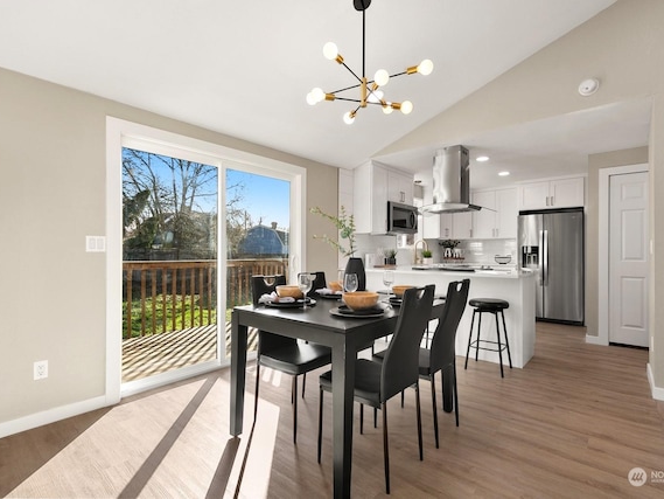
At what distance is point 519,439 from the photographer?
2.13m

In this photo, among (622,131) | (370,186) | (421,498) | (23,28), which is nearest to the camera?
(421,498)

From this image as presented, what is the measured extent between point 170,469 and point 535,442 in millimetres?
2050

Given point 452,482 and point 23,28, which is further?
point 23,28

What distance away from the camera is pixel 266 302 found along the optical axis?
2.23 metres

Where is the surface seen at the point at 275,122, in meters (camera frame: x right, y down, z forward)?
(-0.53, -1.22, 3.49)

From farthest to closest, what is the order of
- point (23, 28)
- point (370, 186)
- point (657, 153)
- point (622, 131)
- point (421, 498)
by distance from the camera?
1. point (370, 186)
2. point (622, 131)
3. point (657, 153)
4. point (23, 28)
5. point (421, 498)

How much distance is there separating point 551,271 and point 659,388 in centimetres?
300

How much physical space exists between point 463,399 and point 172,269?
2.68 m

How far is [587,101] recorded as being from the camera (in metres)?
2.95

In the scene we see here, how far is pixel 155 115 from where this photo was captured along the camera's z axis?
302 cm

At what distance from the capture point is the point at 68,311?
8.44 feet

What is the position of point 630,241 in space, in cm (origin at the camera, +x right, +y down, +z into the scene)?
(348, -10, 407)

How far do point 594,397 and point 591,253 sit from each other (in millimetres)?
2327

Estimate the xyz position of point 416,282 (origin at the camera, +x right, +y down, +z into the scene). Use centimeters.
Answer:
(97, 37, 411)

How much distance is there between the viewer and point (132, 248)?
302 cm

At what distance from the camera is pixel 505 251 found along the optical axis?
6306 mm

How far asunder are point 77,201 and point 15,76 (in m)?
0.82

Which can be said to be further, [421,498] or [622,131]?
[622,131]

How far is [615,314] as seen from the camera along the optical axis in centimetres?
418

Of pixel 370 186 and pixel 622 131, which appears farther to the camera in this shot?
pixel 370 186

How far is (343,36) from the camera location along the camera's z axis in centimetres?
272

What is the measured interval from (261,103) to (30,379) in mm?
2623
